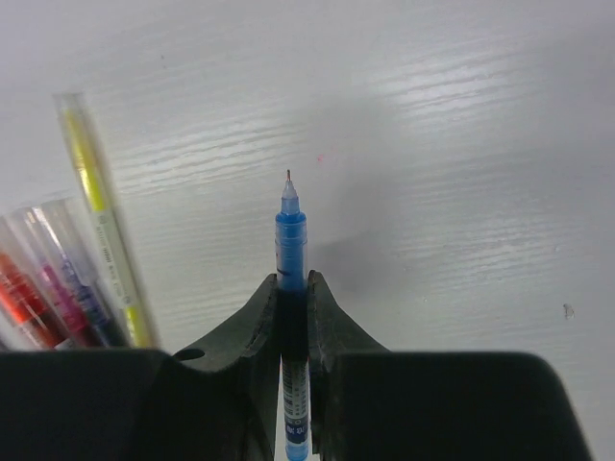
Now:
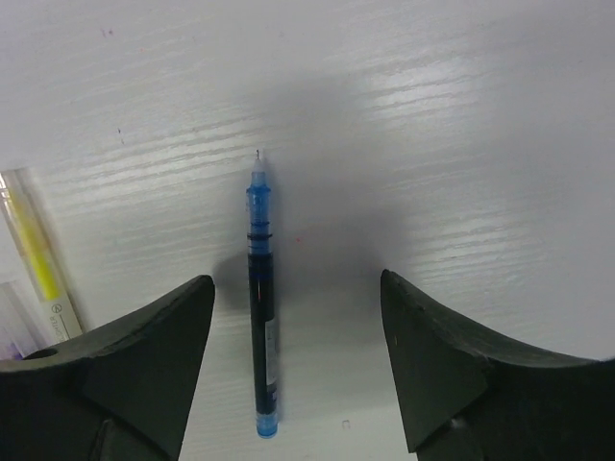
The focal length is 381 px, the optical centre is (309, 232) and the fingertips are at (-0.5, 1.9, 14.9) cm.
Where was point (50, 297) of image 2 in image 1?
[97, 209]
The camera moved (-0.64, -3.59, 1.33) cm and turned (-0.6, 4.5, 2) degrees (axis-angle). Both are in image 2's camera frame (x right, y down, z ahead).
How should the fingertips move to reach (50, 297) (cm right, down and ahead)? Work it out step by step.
In image 1: (97, 209)
Lens distortion: small
Corrected for the turn = (97, 209) rotated by (0.6, -4.5, -2) degrees = (55, 212)
Disparity in y = 212 - 297 = -85 px
Pixels from centre = 212 - 232 = -20 px
Depth = (focal length · move down - pixels from centre · move ahead) / disparity = (381 · (-3.59) - (-20) · 1.33) / (-85) = (-1367.79 - (-26.6)) / (-85) = -1341.19 / (-85) = 15.8 cm
Right of the camera ≈ -10.9 cm
Down from the camera ≈ 2.7 cm
From the fingertips = (right, down, depth) - fingertips = (-10.9, 2.7, 15.8) - (-0.5, 1.9, 14.9) = (-10.4, 0.8, 0.9) cm
Between the fingers? no
